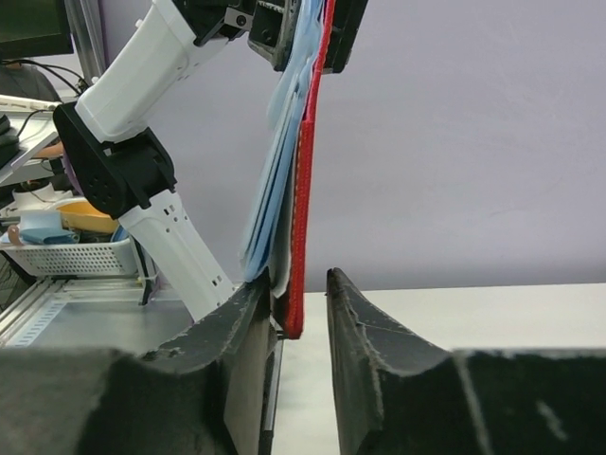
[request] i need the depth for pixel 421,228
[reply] about 0.804 metres
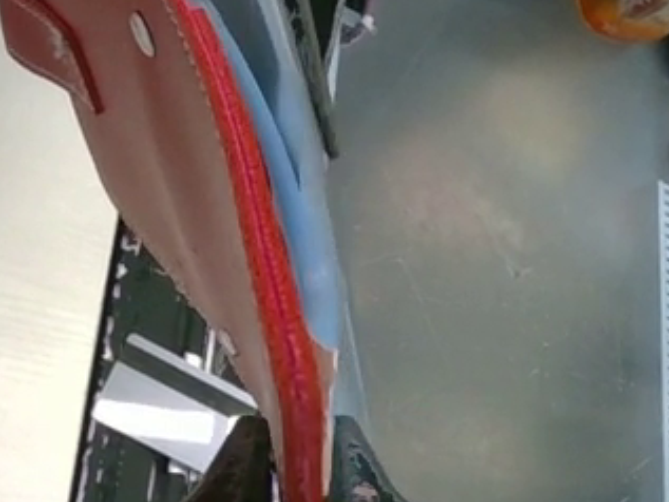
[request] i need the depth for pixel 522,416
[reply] about 0.653 metres
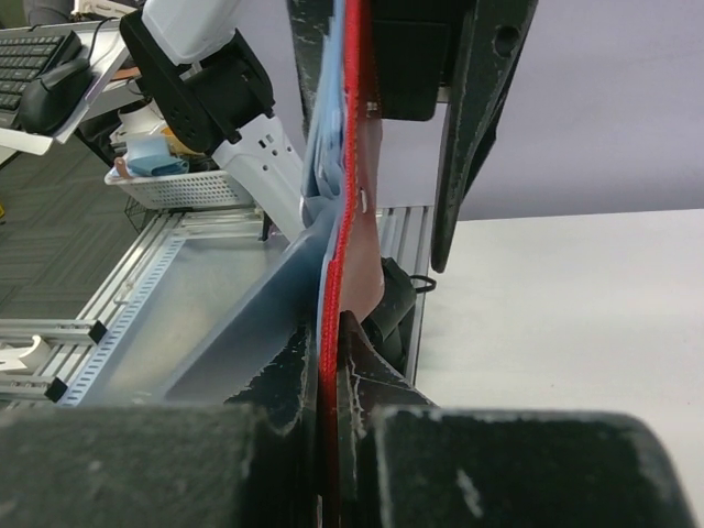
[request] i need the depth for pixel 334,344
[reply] about 0.105 metres
